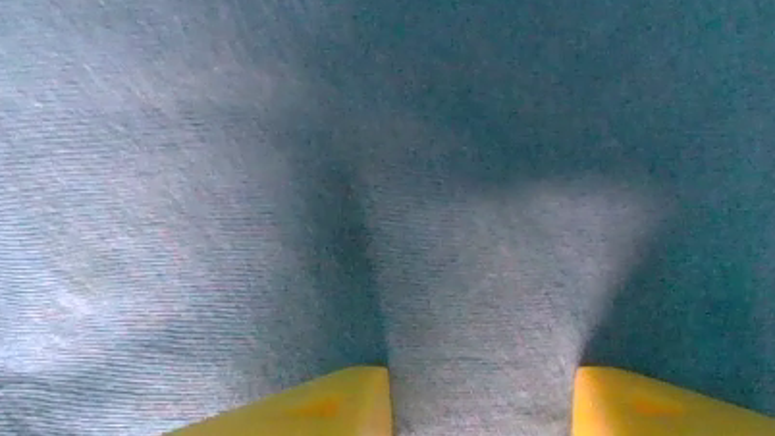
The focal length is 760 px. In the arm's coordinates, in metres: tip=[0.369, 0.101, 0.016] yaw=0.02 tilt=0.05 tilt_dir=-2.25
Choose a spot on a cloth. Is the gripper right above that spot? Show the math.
Cloth: pixel (481, 24)
Spot straight below the gripper: (481, 366)
Error right in the image ≈ 0.000 m
Error up in the image ≈ 0.048 m
Image right, in the arm's axes = (cos(yaw), sin(yaw)) = (cos(0.02), sin(0.02)) = (1.000, 0.020)
Image up, in the arm's axes = (-sin(yaw), cos(yaw)) = (-0.020, 1.000)
Move = error right × image right + error up × image up = 0.000 × (1.000, 0.020) + 0.048 × (-0.020, 1.000) = (-0.001, 0.048) m
Goal = tip + move = (0.369, 0.101) + (-0.001, 0.048) = (0.368, 0.149) m
Distance to move = √((-0.001)² + 0.048²) = 0.048 m
Lined up (within 0.02 m)? 0.048 ≥ 0.02, so no
